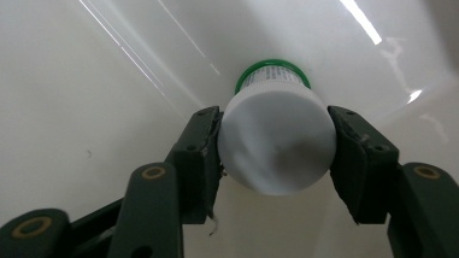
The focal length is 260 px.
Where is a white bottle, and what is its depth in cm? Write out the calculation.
Position in the image: (275, 150)
Endpoints: (228, 106), (333, 156)
Apparent size = √((333 − 228)² + (156 − 106)²) = 116 px
Actual size ≈ 3.5 cm
Depth = focal length × actual size ÷ apparent size = 260 × 3.5 ÷ 116 = 7.8 cm
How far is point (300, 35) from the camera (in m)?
0.13
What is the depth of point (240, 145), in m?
0.08
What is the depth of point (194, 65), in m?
0.13
